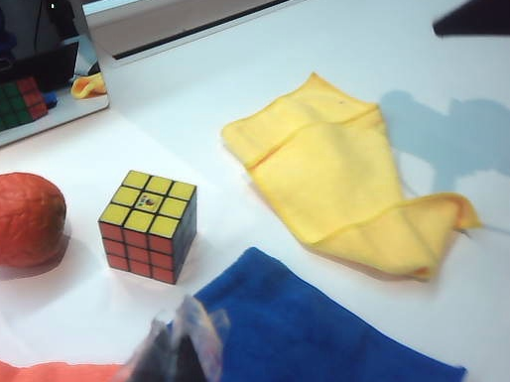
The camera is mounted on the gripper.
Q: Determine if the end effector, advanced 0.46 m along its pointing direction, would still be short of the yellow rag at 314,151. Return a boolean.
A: false
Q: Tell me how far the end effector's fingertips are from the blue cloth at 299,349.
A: approx. 0.217 m
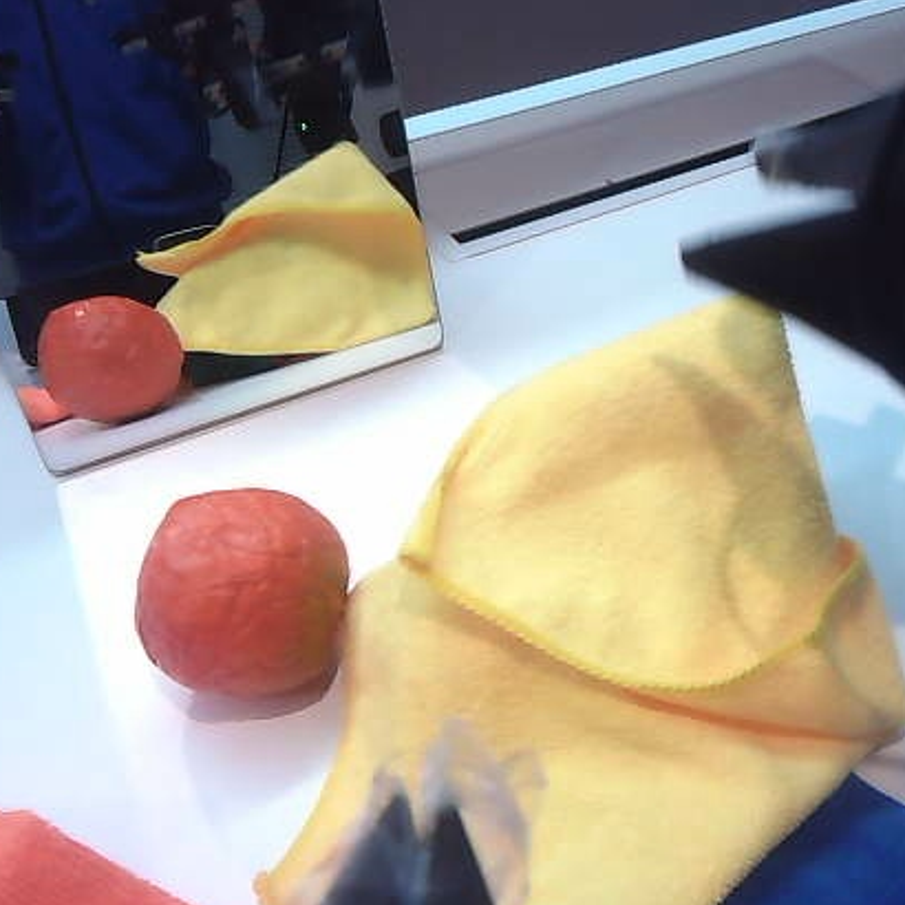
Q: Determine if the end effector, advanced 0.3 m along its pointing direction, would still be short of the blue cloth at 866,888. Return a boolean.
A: false
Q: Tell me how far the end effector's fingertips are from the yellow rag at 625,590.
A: approx. 0.222 m
